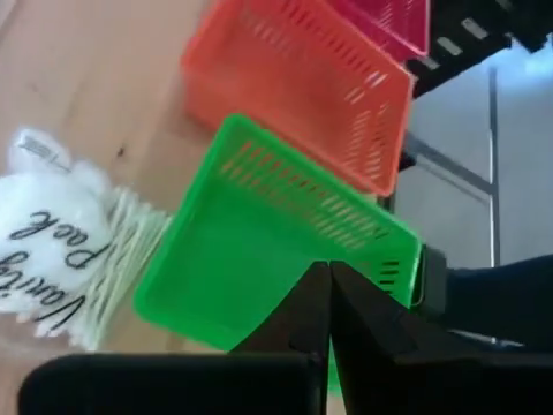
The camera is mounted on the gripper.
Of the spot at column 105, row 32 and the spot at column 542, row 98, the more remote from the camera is the spot at column 542, row 98.
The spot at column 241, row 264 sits 24.5 cm from the camera.
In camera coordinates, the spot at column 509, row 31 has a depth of 51.7 cm.
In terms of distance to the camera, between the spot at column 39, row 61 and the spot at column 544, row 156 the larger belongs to the spot at column 544, row 156.
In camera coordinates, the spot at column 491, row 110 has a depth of 206.9 cm.
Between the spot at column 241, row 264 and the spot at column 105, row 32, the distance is 16.8 cm.
